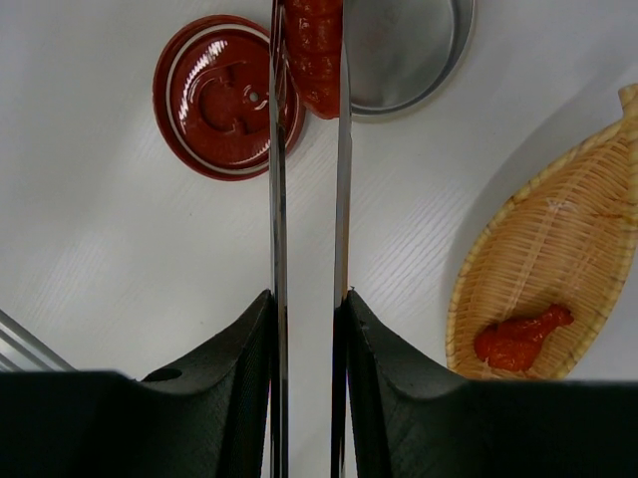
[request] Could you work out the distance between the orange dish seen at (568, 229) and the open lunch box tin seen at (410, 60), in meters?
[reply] 0.166 meters
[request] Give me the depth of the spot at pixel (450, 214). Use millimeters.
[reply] 299 millimeters
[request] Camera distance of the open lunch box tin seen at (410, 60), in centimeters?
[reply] 26.9 centimeters
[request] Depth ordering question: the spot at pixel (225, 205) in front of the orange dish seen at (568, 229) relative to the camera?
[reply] no
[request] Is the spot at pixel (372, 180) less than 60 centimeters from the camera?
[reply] yes
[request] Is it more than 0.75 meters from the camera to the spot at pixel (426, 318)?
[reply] no
